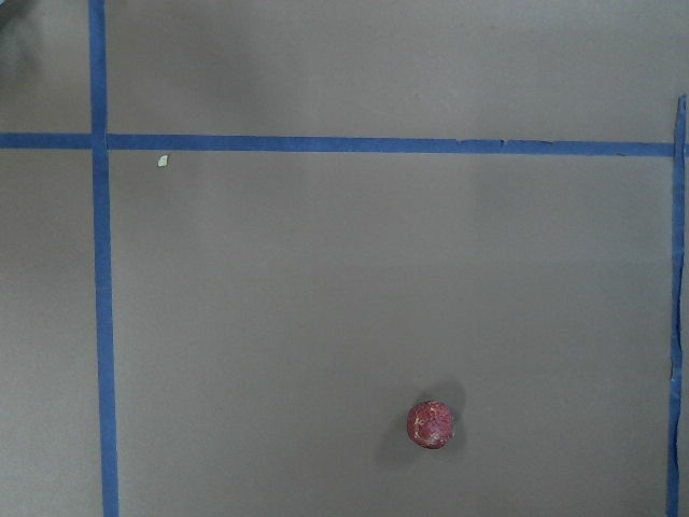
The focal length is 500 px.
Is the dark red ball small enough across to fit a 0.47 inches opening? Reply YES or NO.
NO.
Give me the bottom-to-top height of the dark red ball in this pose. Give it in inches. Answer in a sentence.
It stands 1.1 inches high.
